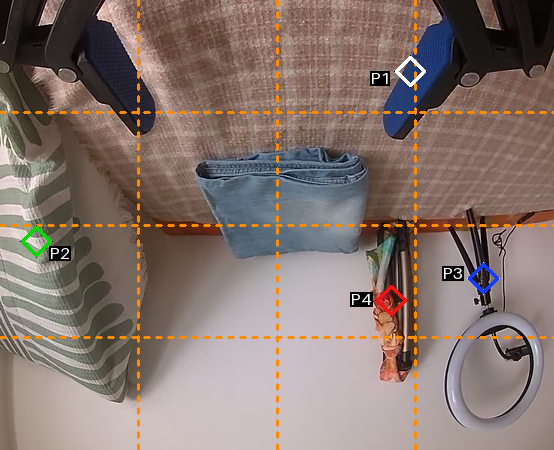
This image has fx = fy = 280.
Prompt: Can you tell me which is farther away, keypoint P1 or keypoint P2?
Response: keypoint P2

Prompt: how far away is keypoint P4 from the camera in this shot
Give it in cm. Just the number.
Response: 48.2

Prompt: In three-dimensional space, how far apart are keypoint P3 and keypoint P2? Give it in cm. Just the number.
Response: 83.4

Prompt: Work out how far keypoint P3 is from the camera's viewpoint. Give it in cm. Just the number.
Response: 46.4

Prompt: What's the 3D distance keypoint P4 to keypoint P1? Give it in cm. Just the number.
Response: 48.0

